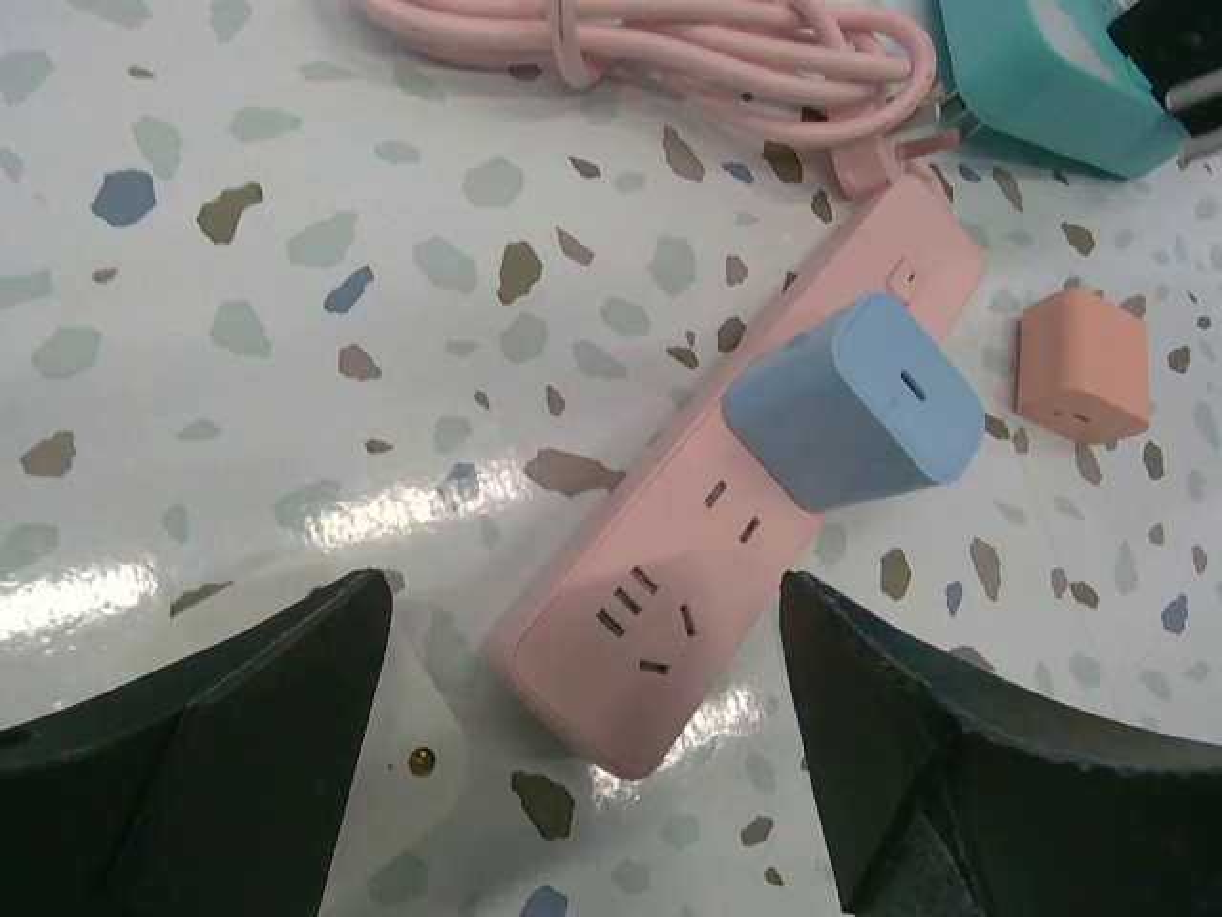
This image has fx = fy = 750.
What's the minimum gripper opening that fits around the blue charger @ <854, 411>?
roughly 48 mm
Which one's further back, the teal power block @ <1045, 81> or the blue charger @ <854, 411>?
the teal power block
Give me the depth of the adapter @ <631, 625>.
roughly 165 mm
